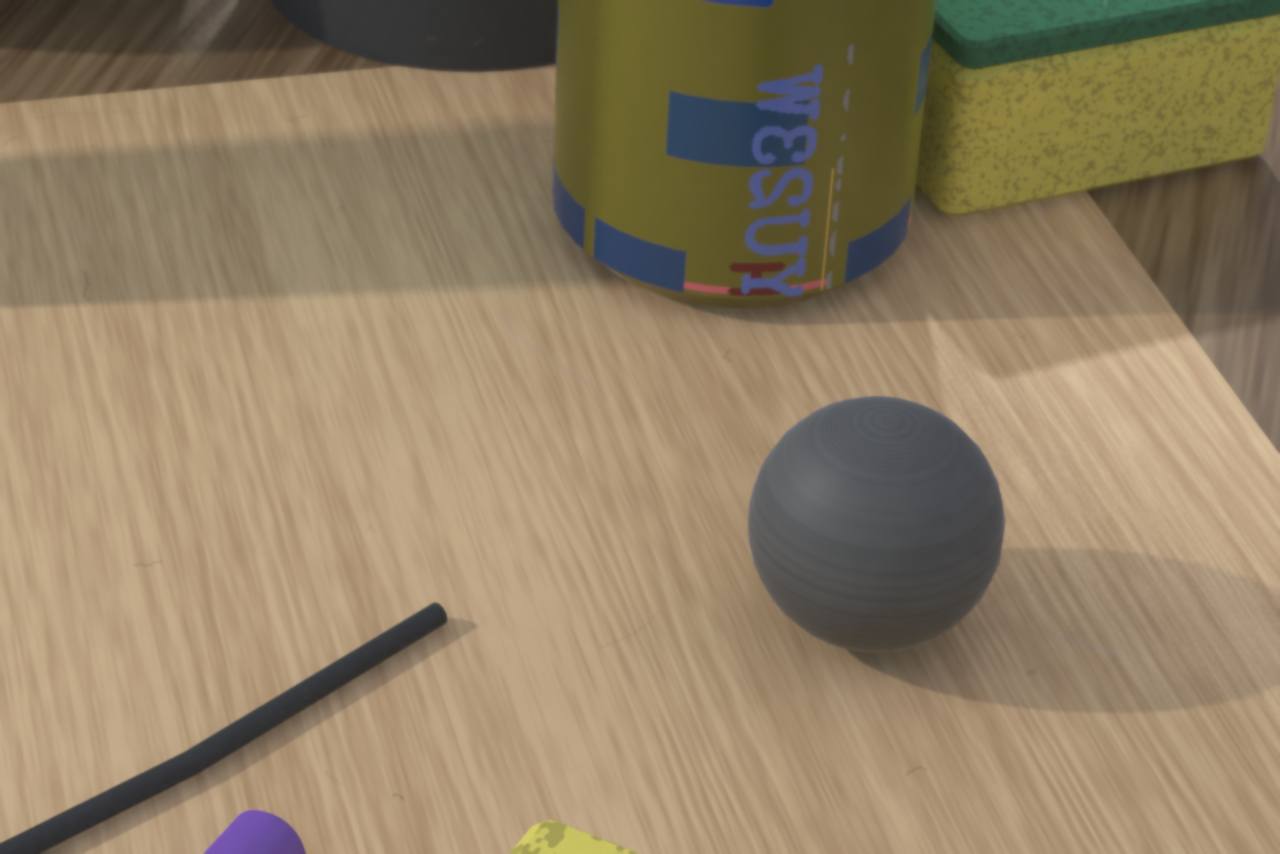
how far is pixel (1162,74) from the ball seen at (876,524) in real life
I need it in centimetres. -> approx 16.7 centimeters
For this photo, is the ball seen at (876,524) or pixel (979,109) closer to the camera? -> It's the ball seen at (876,524).
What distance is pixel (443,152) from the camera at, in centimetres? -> It's 59.4 centimeters away.
